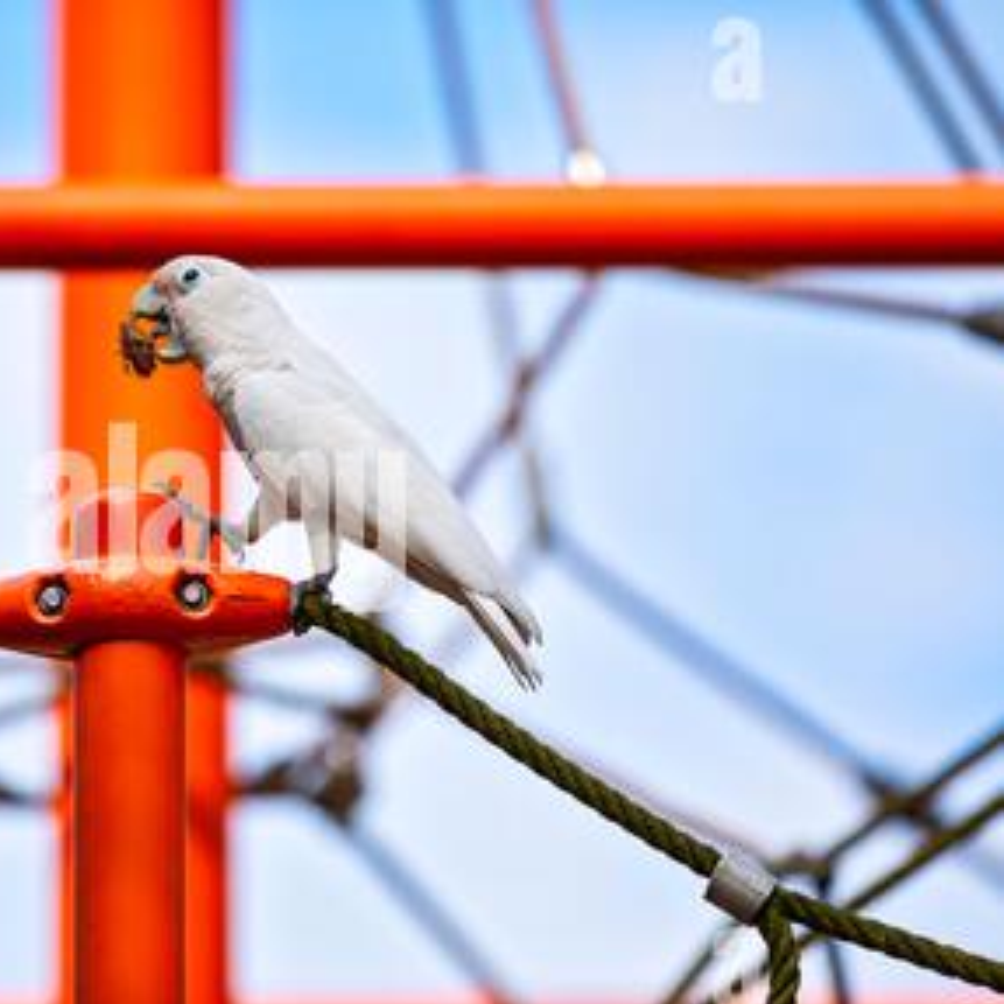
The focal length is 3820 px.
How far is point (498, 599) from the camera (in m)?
2.16
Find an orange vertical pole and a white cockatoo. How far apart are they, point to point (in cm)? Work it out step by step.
Orange vertical pole: pixel (131, 844), depth ~ 205.5 cm
White cockatoo: pixel (320, 446), depth ~ 218.5 cm
Gap across the image ~ 24.2 cm
Depth gap = 218.5 - 205.5 = 13.0 cm
Straight-line distance = sqrt(gap across the image**2 + depth gap**2) = sqrt(24.2**2 + 13.0**2) = 27.5 cm
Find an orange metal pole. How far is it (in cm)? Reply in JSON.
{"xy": [127, 743], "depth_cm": 206.5}
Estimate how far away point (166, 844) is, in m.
2.06
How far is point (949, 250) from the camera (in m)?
2.58
